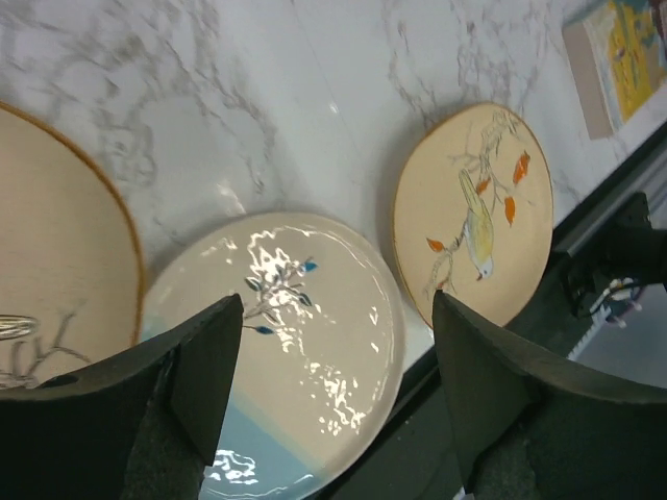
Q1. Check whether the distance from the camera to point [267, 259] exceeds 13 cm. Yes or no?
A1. yes

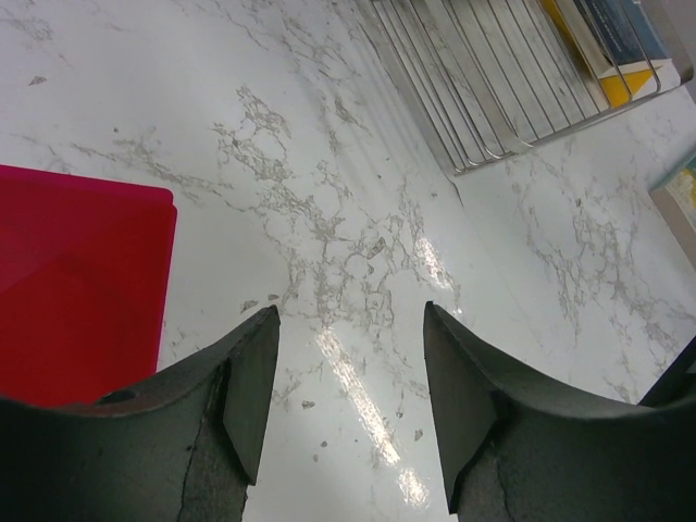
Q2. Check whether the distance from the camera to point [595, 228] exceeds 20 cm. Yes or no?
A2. yes

